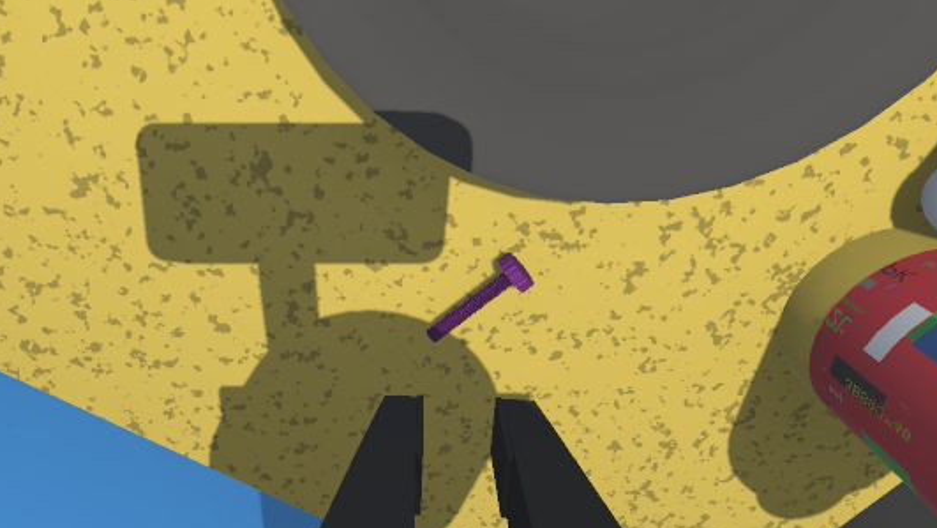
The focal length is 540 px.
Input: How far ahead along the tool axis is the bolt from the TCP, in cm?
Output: around 4.9 centimetres
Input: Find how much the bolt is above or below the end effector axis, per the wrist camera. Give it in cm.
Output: up: 0.6 centimetres
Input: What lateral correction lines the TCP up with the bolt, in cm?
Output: right: 1.1 centimetres
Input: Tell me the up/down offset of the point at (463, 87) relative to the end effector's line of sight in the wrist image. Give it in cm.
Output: up: 6.7 centimetres
